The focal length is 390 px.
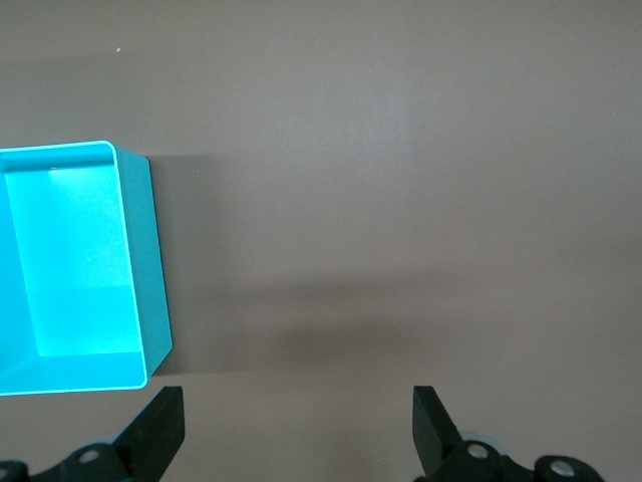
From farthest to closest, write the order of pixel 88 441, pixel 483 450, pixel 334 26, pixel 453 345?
pixel 88 441 > pixel 453 345 > pixel 334 26 > pixel 483 450

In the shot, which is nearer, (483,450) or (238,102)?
(483,450)

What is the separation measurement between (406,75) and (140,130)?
1.261ft

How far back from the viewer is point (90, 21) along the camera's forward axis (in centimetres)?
53.6

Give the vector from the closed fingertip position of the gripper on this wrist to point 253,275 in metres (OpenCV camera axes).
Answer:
(-0.096, -0.017, 0.421)

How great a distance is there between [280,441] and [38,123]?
1.994 ft

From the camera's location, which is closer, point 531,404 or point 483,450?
point 483,450

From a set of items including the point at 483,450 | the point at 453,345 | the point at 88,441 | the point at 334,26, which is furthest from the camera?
the point at 88,441

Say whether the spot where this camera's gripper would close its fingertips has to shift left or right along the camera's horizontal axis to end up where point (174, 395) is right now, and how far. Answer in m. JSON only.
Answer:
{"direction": "left", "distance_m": 0.046}

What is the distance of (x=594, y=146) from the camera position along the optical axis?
1.762 feet

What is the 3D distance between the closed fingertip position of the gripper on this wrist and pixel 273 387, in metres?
0.482

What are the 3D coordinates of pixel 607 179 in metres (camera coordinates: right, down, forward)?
(0.400, -0.093, 0.543)

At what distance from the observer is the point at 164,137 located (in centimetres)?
55.7

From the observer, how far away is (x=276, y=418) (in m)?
0.622

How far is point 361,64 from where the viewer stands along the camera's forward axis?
53.2cm

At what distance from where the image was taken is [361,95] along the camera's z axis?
53.8cm

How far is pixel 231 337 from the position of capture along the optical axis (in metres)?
0.603

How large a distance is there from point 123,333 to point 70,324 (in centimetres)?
8.6

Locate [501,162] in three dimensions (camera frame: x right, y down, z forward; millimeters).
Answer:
(249, -117, 545)

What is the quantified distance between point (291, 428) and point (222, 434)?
11.4cm

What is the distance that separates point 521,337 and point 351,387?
269 mm

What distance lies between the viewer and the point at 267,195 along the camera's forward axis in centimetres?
56.5

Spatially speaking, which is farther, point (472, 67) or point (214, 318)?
point (214, 318)

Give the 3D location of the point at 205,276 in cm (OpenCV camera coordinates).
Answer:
(-18.0, 4.7, 58.8)

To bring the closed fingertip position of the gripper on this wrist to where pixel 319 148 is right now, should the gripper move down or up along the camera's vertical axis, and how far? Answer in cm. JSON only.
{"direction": "up", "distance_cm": 20.0}

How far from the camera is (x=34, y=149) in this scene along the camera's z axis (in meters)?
0.474

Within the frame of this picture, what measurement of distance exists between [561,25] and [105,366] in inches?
31.50
